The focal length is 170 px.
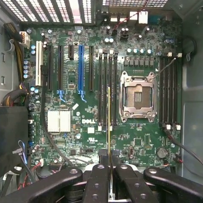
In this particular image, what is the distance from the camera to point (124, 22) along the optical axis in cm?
32.6

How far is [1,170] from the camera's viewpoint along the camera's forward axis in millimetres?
229

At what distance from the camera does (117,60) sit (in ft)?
1.112

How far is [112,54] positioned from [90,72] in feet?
0.188

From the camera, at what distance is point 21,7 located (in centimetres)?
27.2

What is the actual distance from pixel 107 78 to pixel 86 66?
1.91 inches

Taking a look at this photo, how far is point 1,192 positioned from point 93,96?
22.9 centimetres

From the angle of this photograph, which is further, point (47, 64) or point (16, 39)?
point (47, 64)

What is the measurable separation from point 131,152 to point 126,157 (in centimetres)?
1.6

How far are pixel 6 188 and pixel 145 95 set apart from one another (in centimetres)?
30.3

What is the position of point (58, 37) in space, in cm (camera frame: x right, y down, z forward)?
(-8.7, -12.9, 33.6)

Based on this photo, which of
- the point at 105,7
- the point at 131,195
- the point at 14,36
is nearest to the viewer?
the point at 131,195

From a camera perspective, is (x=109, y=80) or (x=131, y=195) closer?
(x=131, y=195)

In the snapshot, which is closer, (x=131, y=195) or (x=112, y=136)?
(x=131, y=195)

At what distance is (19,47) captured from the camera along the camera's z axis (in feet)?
1.015

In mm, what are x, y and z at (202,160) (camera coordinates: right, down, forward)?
(171, 99, 278)

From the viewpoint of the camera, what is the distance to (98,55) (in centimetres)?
33.7

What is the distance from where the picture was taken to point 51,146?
33.5cm

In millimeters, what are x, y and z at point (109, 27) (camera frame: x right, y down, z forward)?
(15, -145, 327)

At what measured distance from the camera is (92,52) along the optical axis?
0.334 metres

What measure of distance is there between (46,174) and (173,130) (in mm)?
275

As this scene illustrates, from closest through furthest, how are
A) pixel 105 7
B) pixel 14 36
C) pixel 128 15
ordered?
1. pixel 14 36
2. pixel 105 7
3. pixel 128 15

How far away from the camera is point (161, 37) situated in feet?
1.127
